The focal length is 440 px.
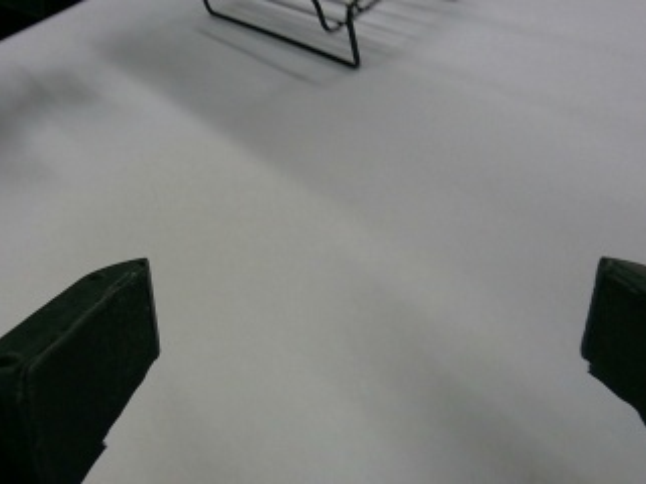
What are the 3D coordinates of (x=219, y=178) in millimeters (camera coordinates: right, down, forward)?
(-60, -37, 256)

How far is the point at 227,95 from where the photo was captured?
0.310 m

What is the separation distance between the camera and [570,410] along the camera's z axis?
0.144 meters

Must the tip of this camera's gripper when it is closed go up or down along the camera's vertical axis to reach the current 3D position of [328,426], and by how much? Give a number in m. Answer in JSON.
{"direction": "down", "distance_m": 0.058}

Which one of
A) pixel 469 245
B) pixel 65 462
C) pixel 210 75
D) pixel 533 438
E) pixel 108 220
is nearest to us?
pixel 65 462

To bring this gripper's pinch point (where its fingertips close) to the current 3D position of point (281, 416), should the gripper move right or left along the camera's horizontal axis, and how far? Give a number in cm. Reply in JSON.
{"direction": "left", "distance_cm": 2.5}

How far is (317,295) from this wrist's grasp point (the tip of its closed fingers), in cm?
8.2

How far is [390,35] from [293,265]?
0.203m

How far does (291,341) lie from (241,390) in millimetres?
27

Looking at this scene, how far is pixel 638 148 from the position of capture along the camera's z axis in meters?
0.205

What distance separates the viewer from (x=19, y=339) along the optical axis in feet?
0.205

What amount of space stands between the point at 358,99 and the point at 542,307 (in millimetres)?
169

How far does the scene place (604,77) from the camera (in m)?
0.240

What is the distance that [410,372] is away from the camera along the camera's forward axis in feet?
0.534

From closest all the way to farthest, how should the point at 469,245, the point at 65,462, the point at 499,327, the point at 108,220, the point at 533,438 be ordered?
1. the point at 65,462
2. the point at 533,438
3. the point at 499,327
4. the point at 469,245
5. the point at 108,220

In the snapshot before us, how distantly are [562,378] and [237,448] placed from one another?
0.118 metres

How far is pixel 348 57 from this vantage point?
306 millimetres

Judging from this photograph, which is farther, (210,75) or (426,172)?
(210,75)

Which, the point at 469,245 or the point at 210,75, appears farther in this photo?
the point at 210,75

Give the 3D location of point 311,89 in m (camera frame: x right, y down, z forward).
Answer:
(-0.007, -0.101, 0.292)

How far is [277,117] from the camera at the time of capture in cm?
28.1

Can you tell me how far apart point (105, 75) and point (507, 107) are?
322 mm

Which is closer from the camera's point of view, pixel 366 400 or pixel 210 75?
pixel 366 400

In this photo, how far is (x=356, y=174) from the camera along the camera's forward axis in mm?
234

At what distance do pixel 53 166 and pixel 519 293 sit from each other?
30.2 cm

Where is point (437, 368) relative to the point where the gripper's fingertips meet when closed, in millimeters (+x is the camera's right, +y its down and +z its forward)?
(32, 38, 49)

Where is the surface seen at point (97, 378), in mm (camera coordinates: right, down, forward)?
(-36, 22, 71)
